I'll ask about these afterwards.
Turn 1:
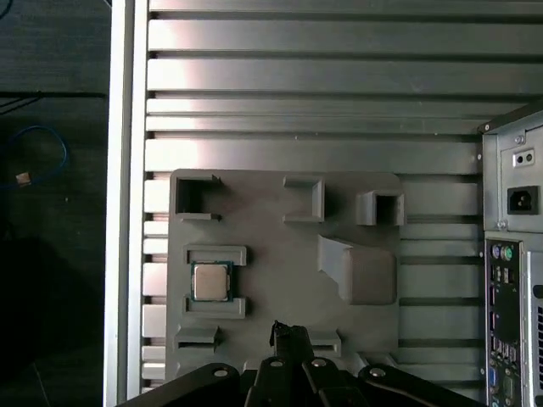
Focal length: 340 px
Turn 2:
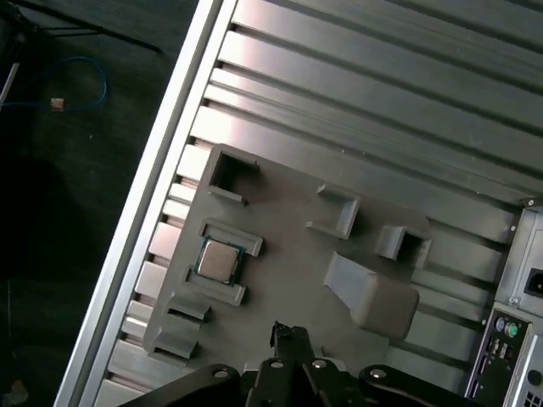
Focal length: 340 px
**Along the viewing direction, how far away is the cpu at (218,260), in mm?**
299

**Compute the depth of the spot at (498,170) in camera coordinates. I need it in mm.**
323

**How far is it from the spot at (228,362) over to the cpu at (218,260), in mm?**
98

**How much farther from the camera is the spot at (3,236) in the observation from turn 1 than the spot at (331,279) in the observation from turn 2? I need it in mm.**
809

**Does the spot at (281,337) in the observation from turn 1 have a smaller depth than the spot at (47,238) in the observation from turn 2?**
Yes.

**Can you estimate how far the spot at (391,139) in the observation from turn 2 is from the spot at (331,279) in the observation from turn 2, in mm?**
146

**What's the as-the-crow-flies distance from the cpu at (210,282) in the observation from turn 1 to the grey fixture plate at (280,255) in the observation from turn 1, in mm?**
68

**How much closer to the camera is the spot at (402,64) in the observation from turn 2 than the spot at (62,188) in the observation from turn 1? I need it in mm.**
841

